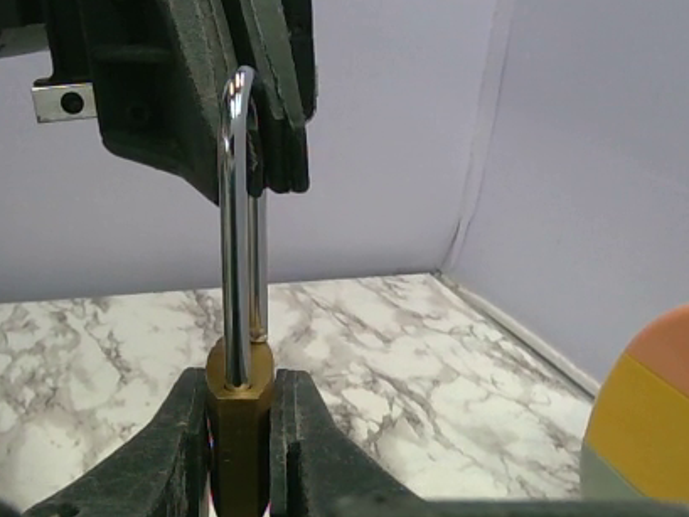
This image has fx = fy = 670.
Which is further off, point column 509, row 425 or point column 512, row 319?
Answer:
point column 512, row 319
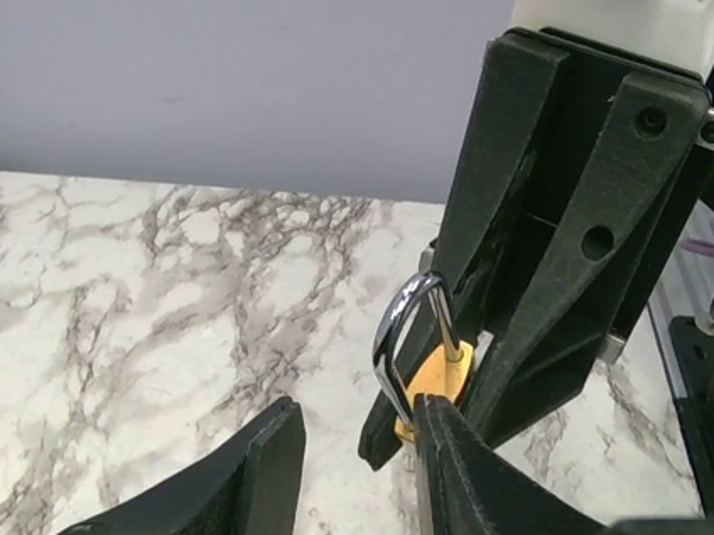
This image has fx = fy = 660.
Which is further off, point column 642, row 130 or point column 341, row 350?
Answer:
point column 341, row 350
